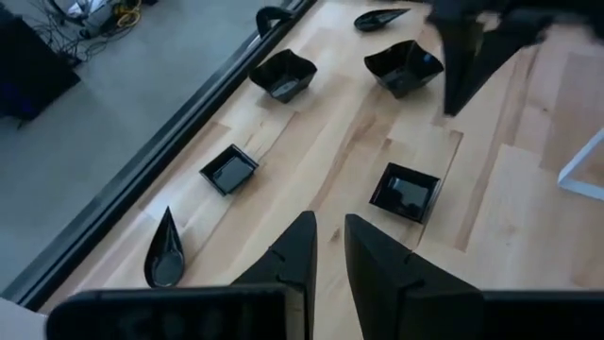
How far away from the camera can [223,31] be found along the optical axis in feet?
7.735

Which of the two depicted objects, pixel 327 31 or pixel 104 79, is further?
pixel 104 79

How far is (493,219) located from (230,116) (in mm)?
389

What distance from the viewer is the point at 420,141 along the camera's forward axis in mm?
400

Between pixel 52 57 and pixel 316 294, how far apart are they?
107.83 inches

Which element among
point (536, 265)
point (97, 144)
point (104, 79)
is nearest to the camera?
point (536, 265)

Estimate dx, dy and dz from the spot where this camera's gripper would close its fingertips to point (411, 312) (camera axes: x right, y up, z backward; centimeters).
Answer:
(0.9, -0.7, 5.4)

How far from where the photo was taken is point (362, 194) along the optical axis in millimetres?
373

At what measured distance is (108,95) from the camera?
2.166m

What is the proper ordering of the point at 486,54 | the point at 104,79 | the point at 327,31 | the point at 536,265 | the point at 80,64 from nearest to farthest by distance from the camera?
1. the point at 486,54
2. the point at 536,265
3. the point at 327,31
4. the point at 104,79
5. the point at 80,64

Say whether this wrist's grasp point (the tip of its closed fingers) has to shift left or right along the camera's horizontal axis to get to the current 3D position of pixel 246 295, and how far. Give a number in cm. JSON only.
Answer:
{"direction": "left", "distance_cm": 1.7}

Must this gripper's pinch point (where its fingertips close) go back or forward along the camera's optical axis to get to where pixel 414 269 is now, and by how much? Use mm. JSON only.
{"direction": "back", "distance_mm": 43}

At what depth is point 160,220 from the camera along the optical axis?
379mm

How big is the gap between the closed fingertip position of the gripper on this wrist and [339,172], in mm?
290

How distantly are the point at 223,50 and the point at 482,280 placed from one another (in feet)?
7.513

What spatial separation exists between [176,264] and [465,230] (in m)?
0.329

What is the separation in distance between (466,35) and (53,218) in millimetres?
2070

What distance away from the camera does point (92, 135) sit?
1960 millimetres

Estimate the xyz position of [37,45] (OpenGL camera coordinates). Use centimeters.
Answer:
(-181.8, 86.3, -205.7)

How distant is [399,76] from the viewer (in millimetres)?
463

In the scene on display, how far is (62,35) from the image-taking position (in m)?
2.555

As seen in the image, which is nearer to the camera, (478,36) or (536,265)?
(478,36)

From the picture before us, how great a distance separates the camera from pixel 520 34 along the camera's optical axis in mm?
194

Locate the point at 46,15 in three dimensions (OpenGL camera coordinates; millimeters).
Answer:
(-2224, 1354, -2610)

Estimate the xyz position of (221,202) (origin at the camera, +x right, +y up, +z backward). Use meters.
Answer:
(-0.110, -0.039, -0.404)

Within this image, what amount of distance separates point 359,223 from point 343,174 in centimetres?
30.0

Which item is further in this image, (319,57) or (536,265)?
(319,57)
